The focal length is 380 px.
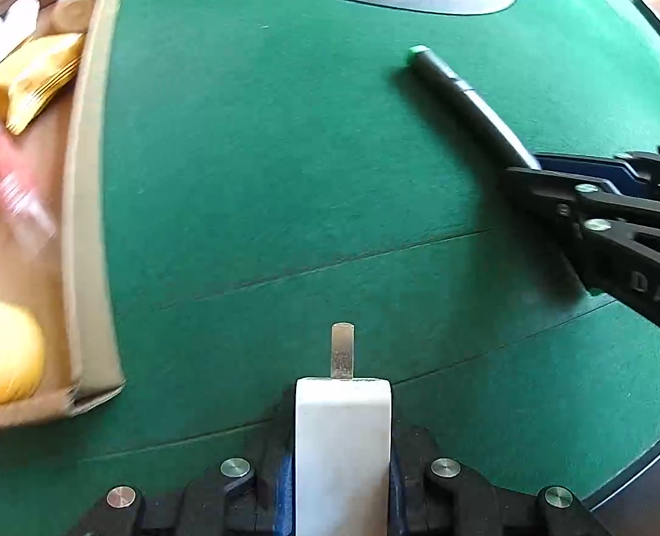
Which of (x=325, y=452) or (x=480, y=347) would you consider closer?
(x=325, y=452)

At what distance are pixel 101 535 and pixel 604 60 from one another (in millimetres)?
361

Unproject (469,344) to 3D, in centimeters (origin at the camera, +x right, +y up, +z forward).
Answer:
(5.1, -2.7, 12.8)

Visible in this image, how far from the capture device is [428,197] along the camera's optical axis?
14.3 cm

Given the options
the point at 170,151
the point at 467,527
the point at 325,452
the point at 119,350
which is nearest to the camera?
the point at 467,527

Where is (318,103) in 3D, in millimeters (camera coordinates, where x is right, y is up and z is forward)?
(-5, 71, 151)

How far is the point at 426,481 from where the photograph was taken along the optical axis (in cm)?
7.2

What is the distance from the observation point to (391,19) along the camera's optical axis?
17.3 centimetres

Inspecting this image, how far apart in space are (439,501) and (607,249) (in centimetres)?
9.2

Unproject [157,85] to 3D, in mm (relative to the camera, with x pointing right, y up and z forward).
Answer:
(-80, 87, 149)

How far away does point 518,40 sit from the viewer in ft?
0.599

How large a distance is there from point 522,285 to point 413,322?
5.0 cm

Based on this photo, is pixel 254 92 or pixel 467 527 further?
pixel 254 92

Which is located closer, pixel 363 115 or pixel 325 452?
pixel 325 452

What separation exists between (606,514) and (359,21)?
0.273 meters

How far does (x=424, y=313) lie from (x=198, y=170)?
100mm

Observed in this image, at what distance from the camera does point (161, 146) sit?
14.0cm

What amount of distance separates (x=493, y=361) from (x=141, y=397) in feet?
0.419

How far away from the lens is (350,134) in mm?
147

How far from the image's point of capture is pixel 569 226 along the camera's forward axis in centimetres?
12.1

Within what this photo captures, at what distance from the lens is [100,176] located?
134mm

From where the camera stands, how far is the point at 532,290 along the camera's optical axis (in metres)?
0.136

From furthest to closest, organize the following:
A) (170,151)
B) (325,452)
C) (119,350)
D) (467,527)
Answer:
(170,151) → (119,350) → (325,452) → (467,527)
